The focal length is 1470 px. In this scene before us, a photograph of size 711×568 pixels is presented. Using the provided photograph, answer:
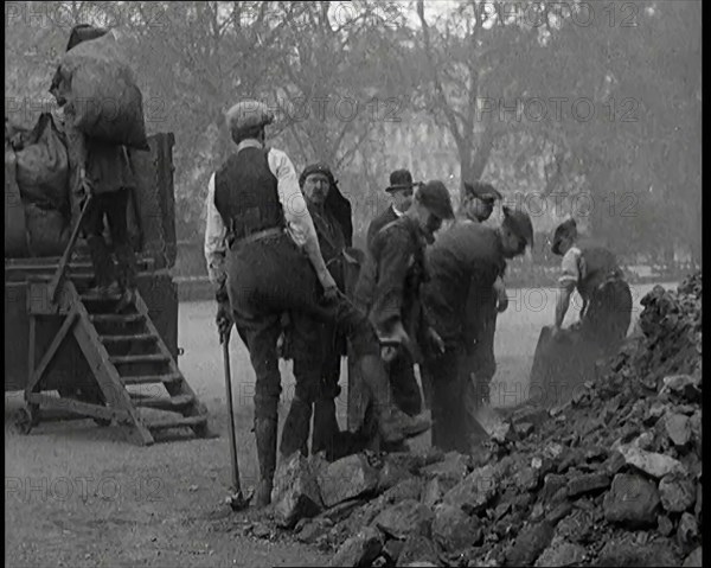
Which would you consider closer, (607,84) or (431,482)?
(431,482)

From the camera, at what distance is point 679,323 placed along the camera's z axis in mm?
6926

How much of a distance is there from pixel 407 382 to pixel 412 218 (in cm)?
97

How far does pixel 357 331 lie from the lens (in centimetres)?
733

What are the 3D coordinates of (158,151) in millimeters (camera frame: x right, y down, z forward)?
(-1410, -949, 10523)

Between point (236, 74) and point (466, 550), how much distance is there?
251 inches

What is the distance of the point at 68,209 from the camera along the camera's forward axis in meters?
10.2

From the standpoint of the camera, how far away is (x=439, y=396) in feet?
27.4

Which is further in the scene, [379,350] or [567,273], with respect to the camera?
[567,273]

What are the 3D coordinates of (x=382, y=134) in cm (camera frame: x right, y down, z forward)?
(22, -123, 1210)

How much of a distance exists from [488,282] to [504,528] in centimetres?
280

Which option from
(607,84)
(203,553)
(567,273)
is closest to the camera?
(203,553)

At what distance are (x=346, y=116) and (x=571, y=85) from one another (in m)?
1.81

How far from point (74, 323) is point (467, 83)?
12.4 feet

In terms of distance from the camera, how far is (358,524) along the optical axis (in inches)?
250

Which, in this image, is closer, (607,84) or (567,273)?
(567,273)

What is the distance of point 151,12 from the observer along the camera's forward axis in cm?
1124

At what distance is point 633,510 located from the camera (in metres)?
5.23

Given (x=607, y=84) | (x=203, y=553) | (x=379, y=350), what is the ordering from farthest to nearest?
1. (x=607, y=84)
2. (x=379, y=350)
3. (x=203, y=553)

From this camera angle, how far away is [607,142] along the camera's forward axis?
11.1 meters

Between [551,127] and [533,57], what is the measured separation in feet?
2.14

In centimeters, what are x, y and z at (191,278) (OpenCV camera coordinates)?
(-142, -5, 1273)

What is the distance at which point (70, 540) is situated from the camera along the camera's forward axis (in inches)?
262
